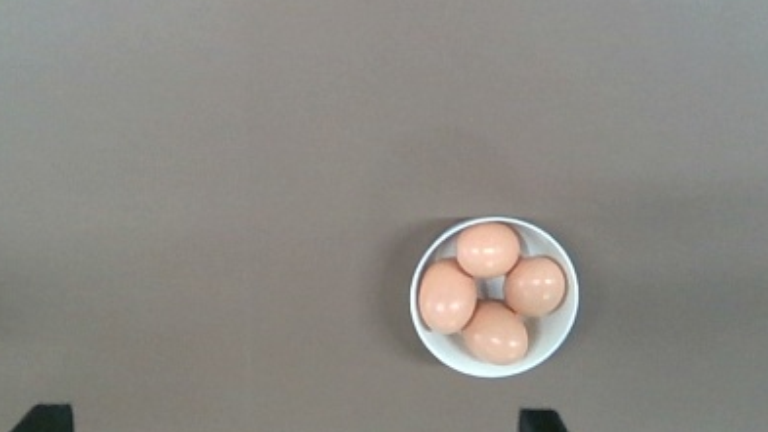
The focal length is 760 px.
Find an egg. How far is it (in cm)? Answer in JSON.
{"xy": [497, 337], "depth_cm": 53.0}
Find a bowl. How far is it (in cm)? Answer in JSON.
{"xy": [550, 331], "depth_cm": 54.6}
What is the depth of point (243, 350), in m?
0.593
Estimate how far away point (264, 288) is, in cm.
58.5
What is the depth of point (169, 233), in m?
0.579
